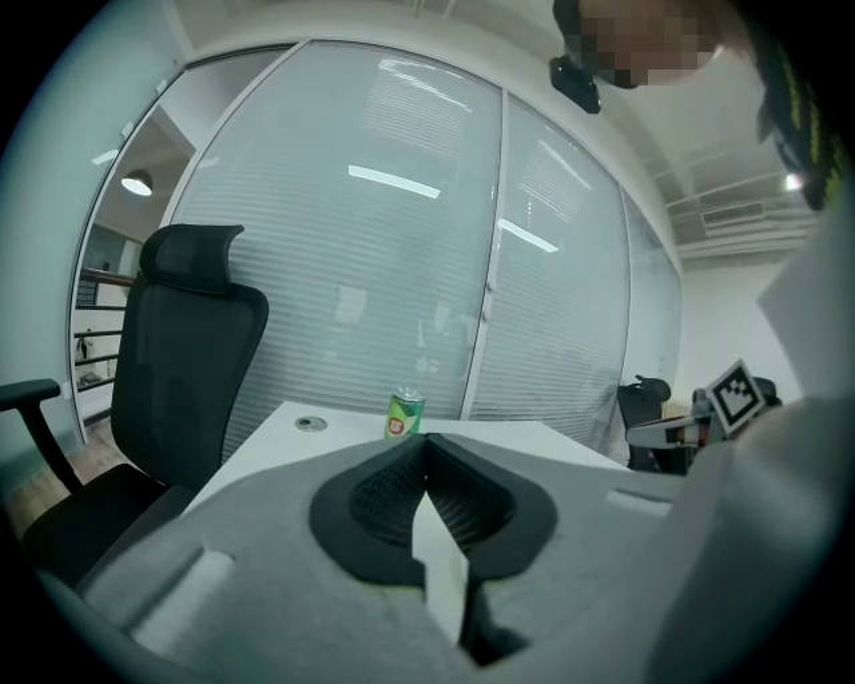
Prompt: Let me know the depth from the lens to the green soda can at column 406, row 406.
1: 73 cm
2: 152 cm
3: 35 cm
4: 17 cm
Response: 3: 35 cm

